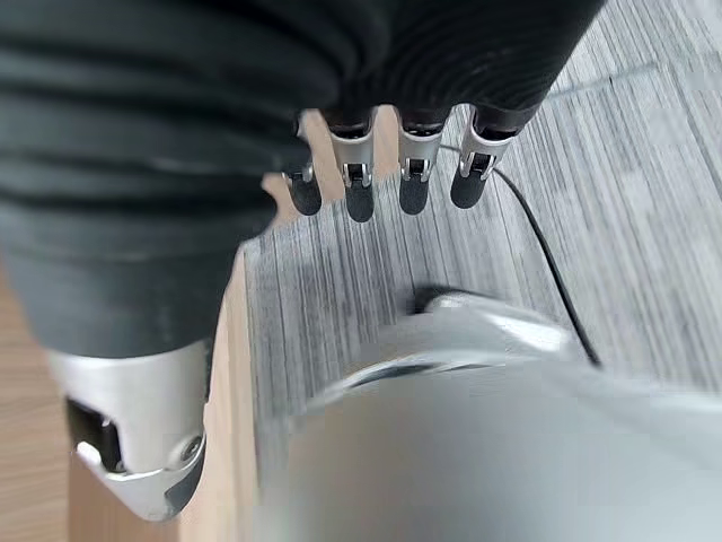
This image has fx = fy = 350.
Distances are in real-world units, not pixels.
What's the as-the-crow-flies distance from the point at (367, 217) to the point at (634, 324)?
Around 0.558 metres.
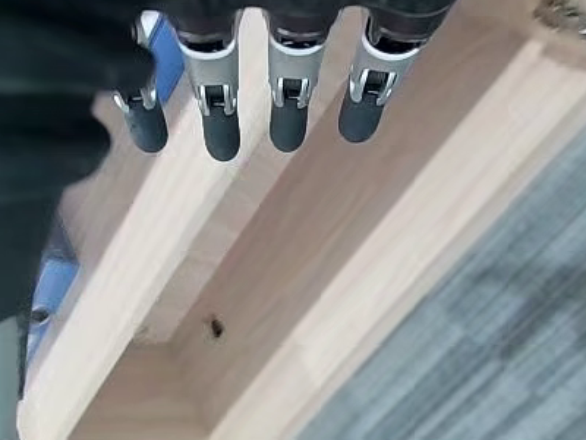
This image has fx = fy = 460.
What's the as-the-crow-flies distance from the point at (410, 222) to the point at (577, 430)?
Around 0.309 metres.
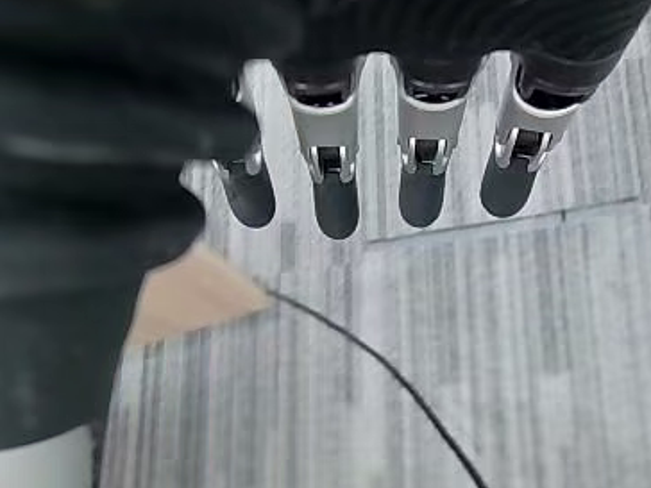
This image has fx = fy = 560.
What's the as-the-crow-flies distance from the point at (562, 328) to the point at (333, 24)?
Around 0.598 metres.
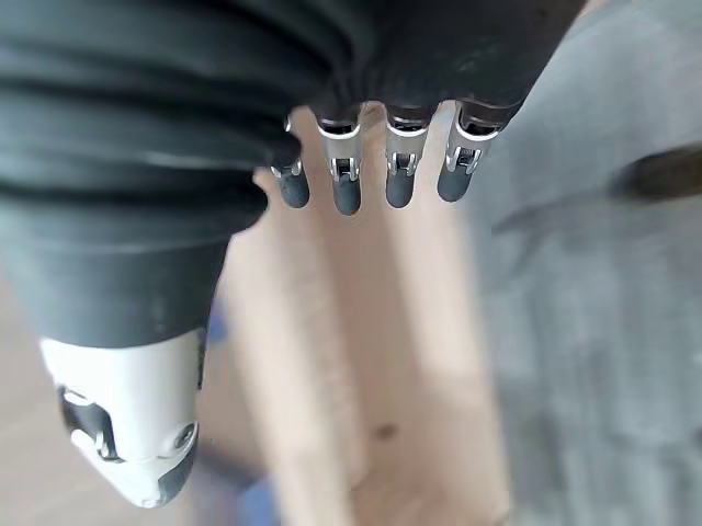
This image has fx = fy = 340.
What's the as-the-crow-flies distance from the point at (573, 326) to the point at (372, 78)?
Around 0.660 metres.
